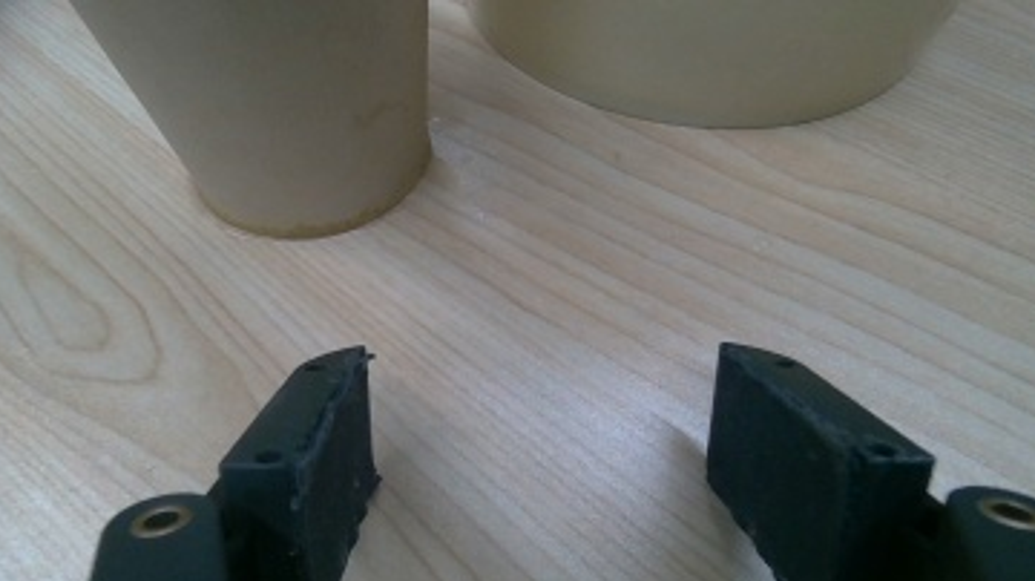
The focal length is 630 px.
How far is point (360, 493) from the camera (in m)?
0.086
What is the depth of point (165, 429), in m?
0.111
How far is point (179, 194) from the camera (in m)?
0.141
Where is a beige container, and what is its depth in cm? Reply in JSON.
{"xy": [711, 64], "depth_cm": 13.8}
